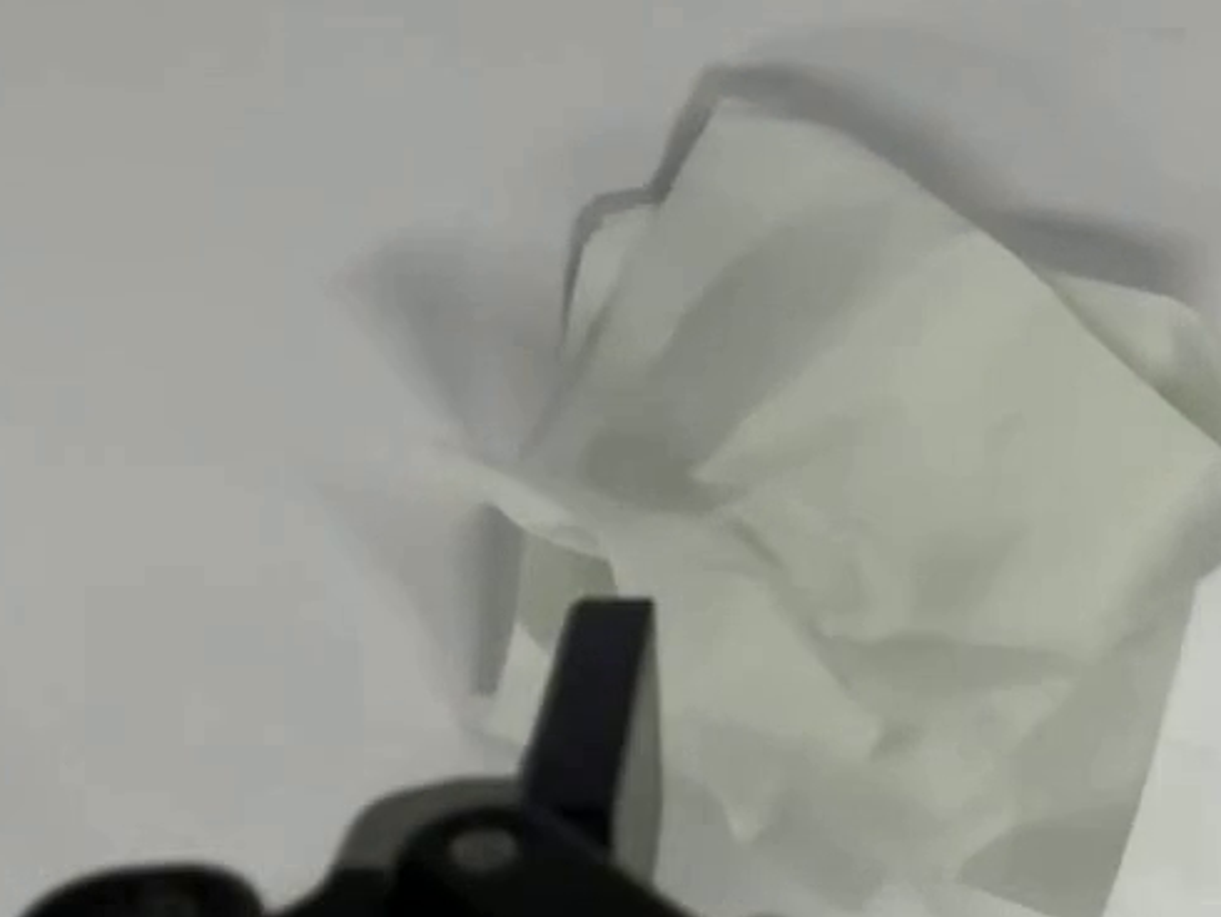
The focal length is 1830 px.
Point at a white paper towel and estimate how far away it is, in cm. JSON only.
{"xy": [885, 439], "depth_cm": 32.7}
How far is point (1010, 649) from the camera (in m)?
0.344
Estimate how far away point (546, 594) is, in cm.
33.5
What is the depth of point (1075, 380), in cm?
32.5
